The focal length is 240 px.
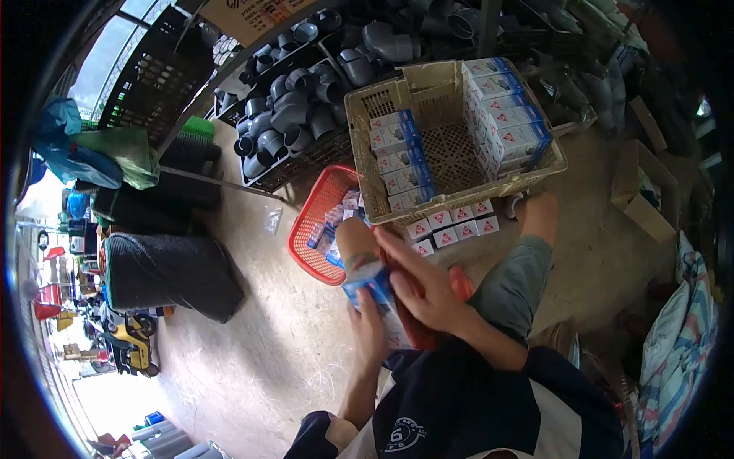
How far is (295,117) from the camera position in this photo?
30.65 inches

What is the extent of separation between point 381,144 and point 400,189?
0.135m

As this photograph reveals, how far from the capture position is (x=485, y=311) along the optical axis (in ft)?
1.592

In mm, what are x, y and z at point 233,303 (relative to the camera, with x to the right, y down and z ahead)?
(-921, 462, 1327)

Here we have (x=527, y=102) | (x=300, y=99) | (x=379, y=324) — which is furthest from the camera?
(x=300, y=99)

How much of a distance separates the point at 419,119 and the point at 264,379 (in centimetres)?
173.8

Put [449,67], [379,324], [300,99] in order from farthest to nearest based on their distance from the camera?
[300,99]
[449,67]
[379,324]

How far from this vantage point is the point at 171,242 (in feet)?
3.324

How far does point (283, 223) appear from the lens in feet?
4.120

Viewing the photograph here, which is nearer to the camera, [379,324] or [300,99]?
[379,324]

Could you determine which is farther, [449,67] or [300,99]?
[300,99]

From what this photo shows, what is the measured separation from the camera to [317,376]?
3.713ft

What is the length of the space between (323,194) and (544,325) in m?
1.186

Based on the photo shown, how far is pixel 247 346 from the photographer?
1313 millimetres

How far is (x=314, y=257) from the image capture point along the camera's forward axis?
101.3 cm

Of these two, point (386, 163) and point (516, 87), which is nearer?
point (516, 87)

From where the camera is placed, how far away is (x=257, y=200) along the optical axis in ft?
4.446

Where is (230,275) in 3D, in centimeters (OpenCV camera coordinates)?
(-91.3, 26.7, 130.4)

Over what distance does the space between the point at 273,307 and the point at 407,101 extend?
4.080 feet

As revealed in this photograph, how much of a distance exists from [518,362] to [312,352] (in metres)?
1.121

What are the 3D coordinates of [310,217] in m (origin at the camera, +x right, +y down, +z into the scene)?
(-0.267, -0.072, 1.005)

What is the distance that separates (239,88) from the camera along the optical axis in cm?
48.8

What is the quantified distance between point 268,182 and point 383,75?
0.710m
